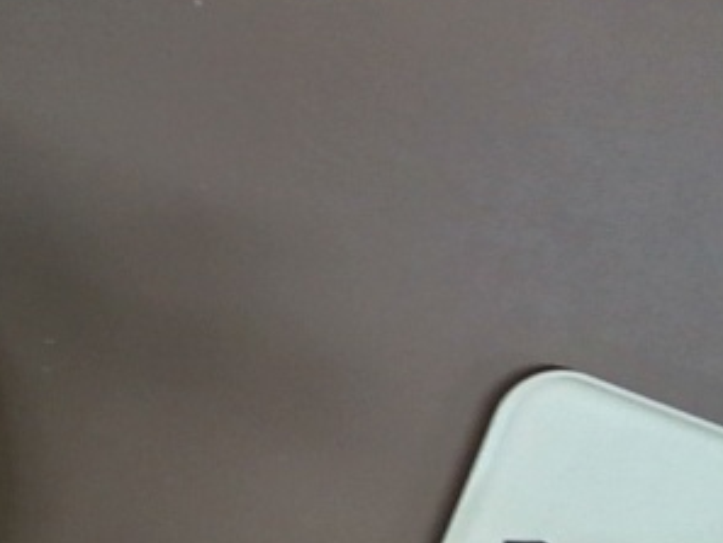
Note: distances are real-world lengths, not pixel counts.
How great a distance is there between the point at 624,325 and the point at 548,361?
4.1cm

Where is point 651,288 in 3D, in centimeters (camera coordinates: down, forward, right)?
(0.8, 47.2, 14.1)

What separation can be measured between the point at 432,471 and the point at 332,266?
114 millimetres

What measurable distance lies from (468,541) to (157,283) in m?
0.201

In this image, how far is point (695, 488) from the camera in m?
0.478

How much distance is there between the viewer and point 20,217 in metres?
0.461

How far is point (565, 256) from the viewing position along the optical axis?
469mm

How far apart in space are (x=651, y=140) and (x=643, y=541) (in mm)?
198

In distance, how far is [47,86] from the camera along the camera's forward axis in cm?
45.6

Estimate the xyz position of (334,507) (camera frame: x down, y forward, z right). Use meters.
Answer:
(0.118, 0.478, -0.014)

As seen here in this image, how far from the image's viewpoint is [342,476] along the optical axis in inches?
18.75

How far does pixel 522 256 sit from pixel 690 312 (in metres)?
0.087

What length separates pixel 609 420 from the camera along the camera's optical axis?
47.4 cm

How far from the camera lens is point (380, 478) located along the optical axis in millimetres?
477

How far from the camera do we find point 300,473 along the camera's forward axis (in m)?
0.476

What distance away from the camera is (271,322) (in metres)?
0.469

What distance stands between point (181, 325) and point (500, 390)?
16.2 cm

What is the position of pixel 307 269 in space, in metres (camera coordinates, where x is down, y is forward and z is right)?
(-0.001, 0.467, -0.027)
